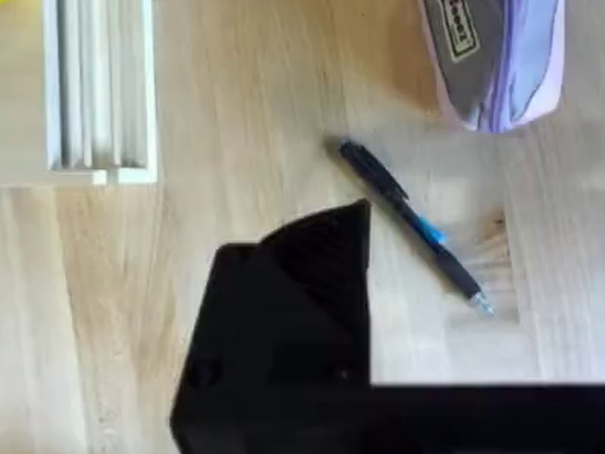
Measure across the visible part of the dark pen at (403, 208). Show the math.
Actual size ~ 14.5 cm
Edges: (344, 140), (493, 311)
Size in the image = sqrt((493 - 344)**2 + (311 - 140)**2) = 227 px
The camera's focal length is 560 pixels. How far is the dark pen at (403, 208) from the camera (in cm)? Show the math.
Distance = focal length * actual size / size in the image = 560 * 14.5 / 227 = 35.8 cm
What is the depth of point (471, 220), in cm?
35.6
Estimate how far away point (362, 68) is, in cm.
36.9
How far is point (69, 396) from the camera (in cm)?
41.6
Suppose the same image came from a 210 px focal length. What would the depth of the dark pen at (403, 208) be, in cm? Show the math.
Distance = focal length * actual size / size in the image = 210 * 14.5 / 227 = 13.4 cm
